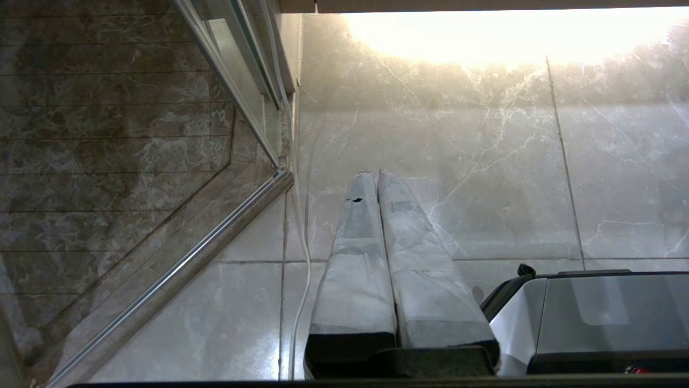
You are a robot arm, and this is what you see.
Check whether the distance from the camera to pixel (507, 20) is below 1000 millimeters.
Answer: Yes.
Is pixel (230, 111) further back in the scene than pixel (155, 266)?
Answer: Yes.
What distance is pixel (314, 58) from the camera at?
Answer: 784 millimeters.
What depth would a depth sensor at the camera report for pixel (112, 118)?
Answer: 726 millimeters.
How much distance separates the camera from pixel (92, 135)?
Answer: 715 millimeters.
